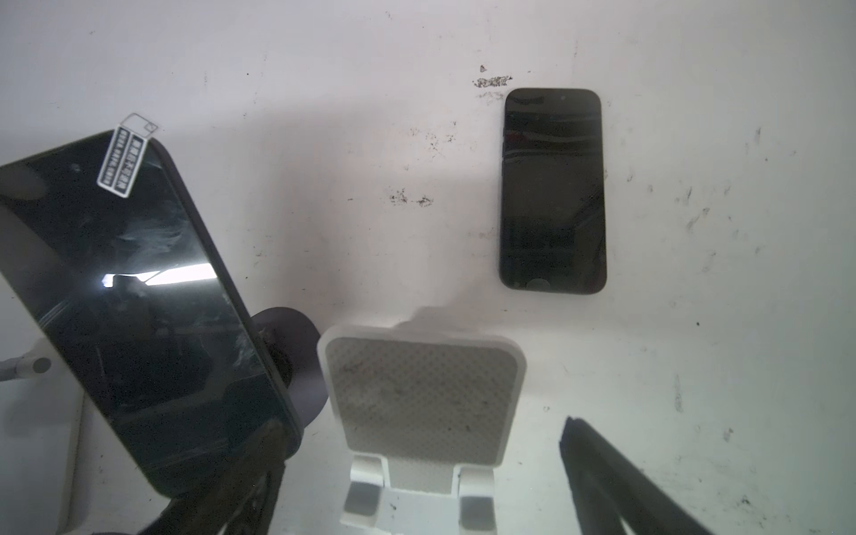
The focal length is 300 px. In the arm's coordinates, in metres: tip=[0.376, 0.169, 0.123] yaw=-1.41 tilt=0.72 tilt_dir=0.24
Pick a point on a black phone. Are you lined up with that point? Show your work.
Black phone: pixel (554, 220)
Where the gripper would land if lowered straight down: (425, 425)
Error right in the image: about 0.087 m
Error up in the image: about 0.105 m
Image right, in the arm's axes = (cos(yaw), sin(yaw)) = (cos(-1.41), sin(-1.41)) = (0.160, -0.987)
Image up, in the arm's axes = (-sin(yaw), cos(yaw)) = (0.987, 0.160)
Move = error right * image right + error up * image up = 0.087 * (0.160, -0.987) + 0.105 * (0.987, 0.160) = (0.118, -0.069) m
Target = tip + move = (0.376, 0.169) + (0.118, -0.069) = (0.494, 0.100) m
Length of the move = sqrt(0.118^2 + (-0.069)^2) = 0.137 m
Lined up (within 0.02 m)? 0.137 >= 0.02, so no
